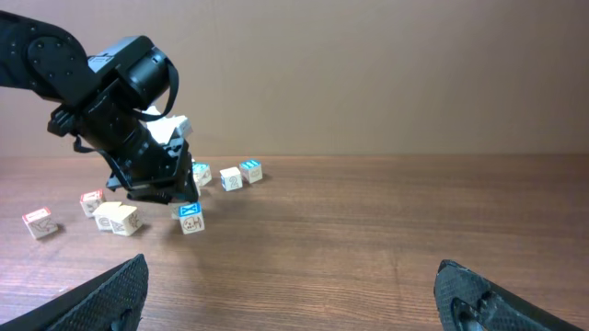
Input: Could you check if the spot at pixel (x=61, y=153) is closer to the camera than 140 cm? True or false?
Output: True.
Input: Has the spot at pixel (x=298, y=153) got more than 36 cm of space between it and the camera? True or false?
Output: True.
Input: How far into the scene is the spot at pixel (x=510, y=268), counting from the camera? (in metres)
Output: It's 0.328 m away.
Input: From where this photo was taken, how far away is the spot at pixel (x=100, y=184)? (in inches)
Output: The depth is 22.7 in.
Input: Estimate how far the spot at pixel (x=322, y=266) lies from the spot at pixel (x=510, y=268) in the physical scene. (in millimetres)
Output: My estimate is 208 mm.
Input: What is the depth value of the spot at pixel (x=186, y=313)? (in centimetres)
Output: Approximately 29.8 cm.
